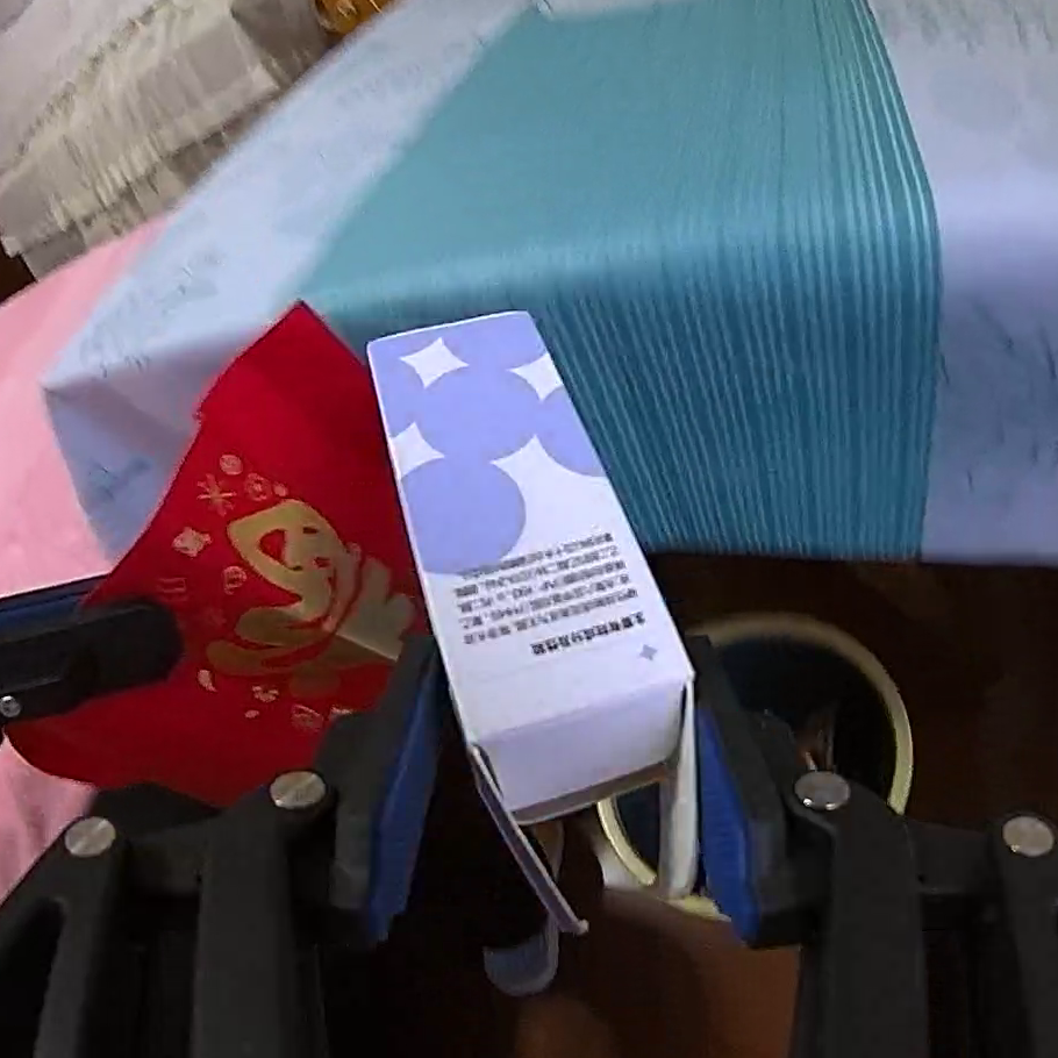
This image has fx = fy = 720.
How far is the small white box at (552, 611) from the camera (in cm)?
11.0
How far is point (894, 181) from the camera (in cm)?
16.4
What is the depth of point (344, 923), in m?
0.065
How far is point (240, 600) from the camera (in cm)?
14.8
